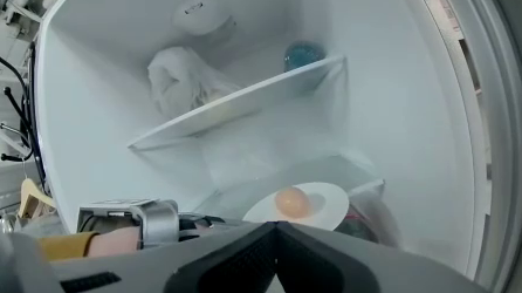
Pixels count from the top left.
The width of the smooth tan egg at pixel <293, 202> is 48 mm.
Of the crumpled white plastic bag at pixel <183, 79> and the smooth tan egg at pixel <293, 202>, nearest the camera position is the smooth tan egg.
